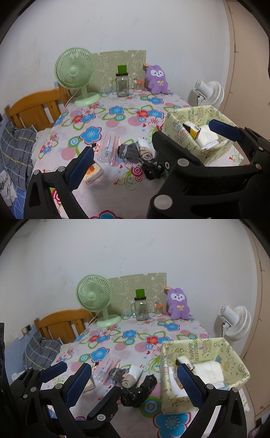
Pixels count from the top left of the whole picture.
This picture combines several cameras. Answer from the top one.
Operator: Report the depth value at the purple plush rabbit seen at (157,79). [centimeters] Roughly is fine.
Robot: Somewhere near 61 centimeters.
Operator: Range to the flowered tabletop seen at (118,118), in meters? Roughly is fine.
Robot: I'd say 0.42 meters.
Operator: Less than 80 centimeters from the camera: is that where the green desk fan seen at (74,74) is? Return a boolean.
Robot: true
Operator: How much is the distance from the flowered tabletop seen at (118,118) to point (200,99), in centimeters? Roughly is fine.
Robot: 71 centimeters or so.
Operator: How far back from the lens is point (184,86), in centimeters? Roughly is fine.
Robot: 82 centimeters, roughly.
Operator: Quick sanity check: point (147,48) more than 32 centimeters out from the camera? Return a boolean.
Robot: true
